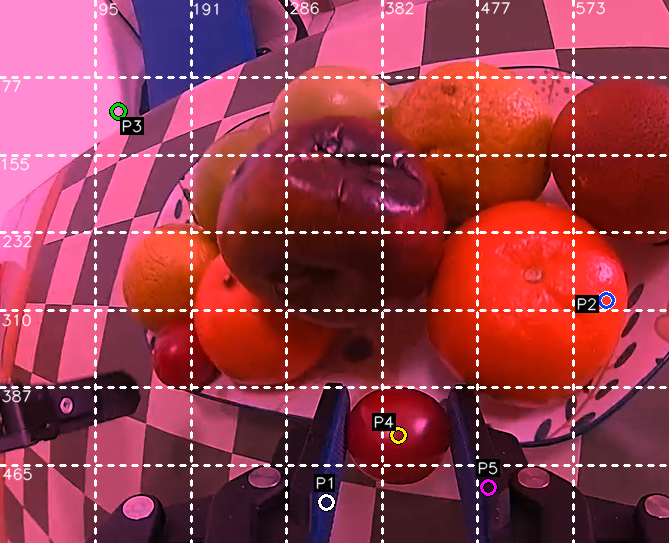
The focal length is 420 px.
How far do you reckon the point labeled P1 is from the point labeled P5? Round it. 3cm
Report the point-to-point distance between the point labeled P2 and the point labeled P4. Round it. 7cm
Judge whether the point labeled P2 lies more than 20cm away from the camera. No
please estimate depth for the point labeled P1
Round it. 8cm
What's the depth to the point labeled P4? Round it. 10cm
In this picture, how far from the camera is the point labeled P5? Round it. 7cm
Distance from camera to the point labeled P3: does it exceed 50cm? Yes
